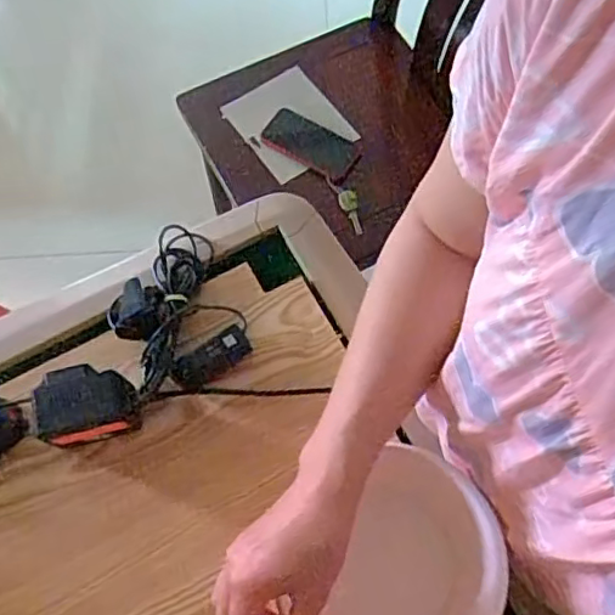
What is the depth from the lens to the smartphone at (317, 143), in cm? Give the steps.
Opposite edges: (271, 119), (354, 170)
Actual size across the view ≈ 16.0 cm
Size in pixels = √((354 − 271)² + (170 − 119)²) = 97 px
Focal length ≈ 690 px
Distance from the camera = focal length × actual size ÷ size in pixels = 690 × 16.0 ÷ 97 = 113.8 cm
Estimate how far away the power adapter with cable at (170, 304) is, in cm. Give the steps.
Opposite edges: (159, 235), (211, 386)
Actual size across the view ≈ 15.5 cm
Size in pixels = √((211 − 159)² + (386 − 235)²) = 160 px
Distance from the camera = focal length × actual size ÷ size in pixels = 690 × 15.5 ÷ 160 = 66.8 cm
